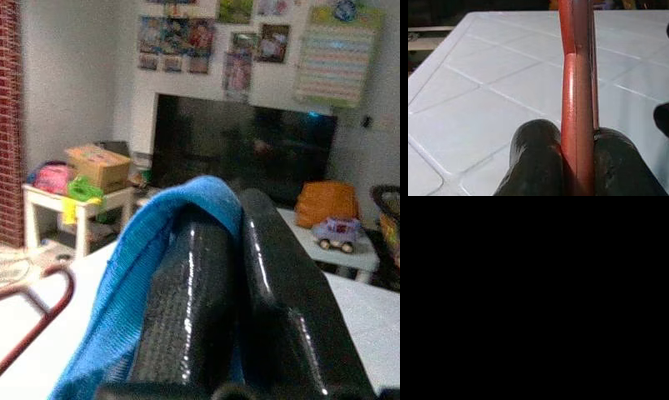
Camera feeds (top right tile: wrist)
1. Could you tell me how far apart the red bar at 574,22 and point 444,192 really are?
My estimate is 15.8 centimetres.
2. What distance is there between point 562,148 and point 466,138?
Estimated: 20.3 centimetres.
3. Verify: point 444,192 has smaller depth from the camera than point 603,129.
no
4. In this picture, how far from the camera is point 453,93?
Point 453,93 sits about 36.0 centimetres away.
5. Depth reading at the red bar at 574,22?
Looks like 10.2 centimetres.
